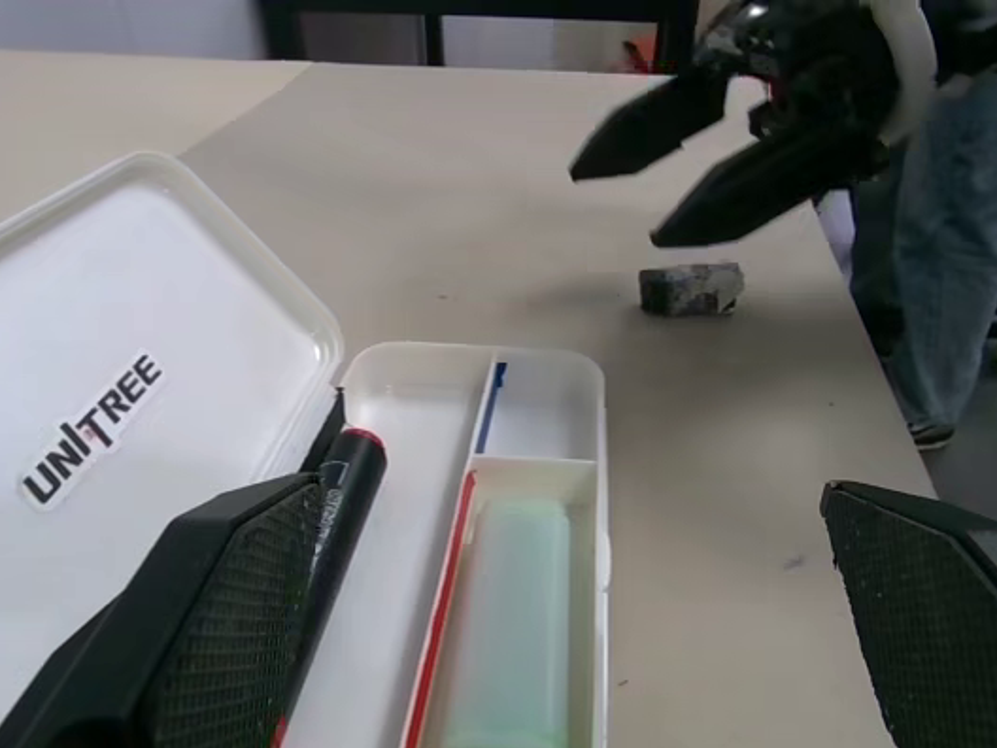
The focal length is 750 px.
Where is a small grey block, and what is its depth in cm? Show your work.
Pixel: (688, 288)
Opposite edges: (639, 289), (743, 289)
Size in the image = 743 - 639 = 104 px
Actual size ≈ 4.1 cm
Distance = focal length * actual size / size in the image = 750 * 4.1 / 104 = 29.6 cm
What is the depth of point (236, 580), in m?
0.073
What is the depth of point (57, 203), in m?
0.166
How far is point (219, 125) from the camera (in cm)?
47.6
